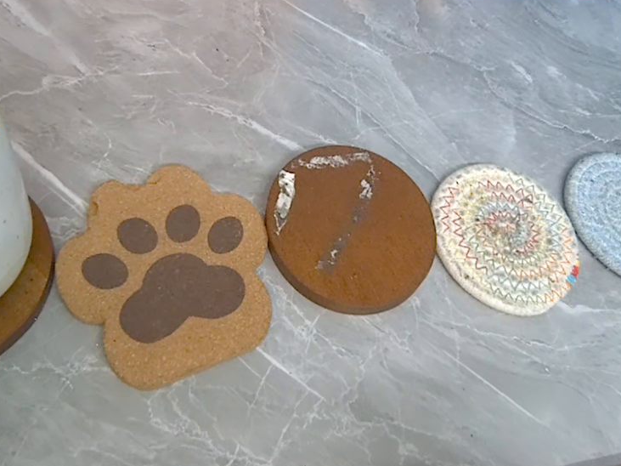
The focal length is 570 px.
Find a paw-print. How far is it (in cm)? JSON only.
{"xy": [155, 275], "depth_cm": 31.7}
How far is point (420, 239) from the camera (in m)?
0.360
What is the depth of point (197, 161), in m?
0.371
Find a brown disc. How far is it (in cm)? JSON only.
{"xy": [347, 211], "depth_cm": 35.8}
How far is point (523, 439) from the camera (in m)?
0.317
